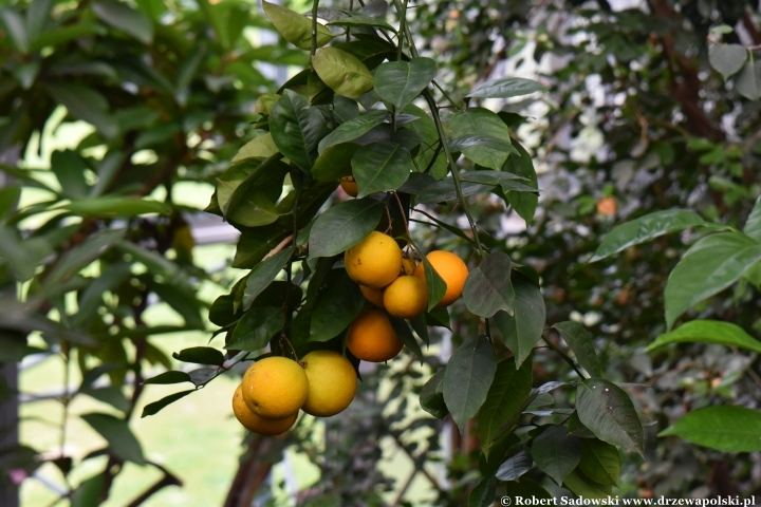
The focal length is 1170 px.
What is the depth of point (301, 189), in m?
1.175
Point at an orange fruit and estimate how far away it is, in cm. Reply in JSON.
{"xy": [329, 382], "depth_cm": 115.8}
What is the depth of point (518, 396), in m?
1.152
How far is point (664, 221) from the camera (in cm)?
129.4
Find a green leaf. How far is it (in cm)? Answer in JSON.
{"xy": [645, 230], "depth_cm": 129.8}
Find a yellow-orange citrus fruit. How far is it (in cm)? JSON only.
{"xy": [275, 388], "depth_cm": 110.5}
